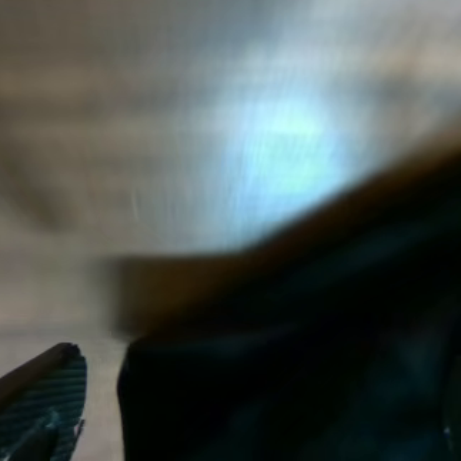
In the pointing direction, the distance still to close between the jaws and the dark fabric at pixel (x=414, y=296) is 3.0 centimeters.
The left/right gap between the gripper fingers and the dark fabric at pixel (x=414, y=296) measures 4.0 centimeters right.
